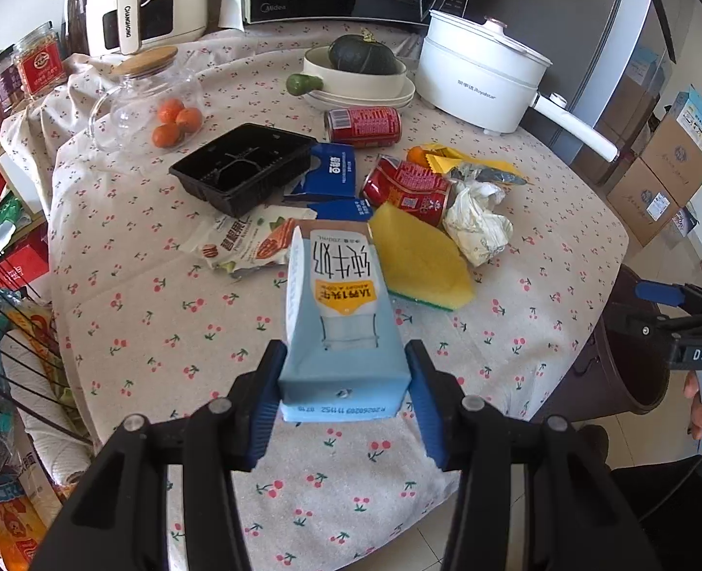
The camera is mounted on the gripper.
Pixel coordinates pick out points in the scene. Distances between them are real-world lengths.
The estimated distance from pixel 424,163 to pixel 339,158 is 9.2 centimetres.
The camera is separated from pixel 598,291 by 27.3 centimetres.
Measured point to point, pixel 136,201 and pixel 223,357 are 20.6 centimetres apart.
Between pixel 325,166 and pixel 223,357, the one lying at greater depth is pixel 325,166.
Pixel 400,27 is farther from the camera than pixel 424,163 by 14.8 centimetres.
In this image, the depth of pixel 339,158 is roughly 28.9 centimetres.
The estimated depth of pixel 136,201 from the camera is 25.3 centimetres.
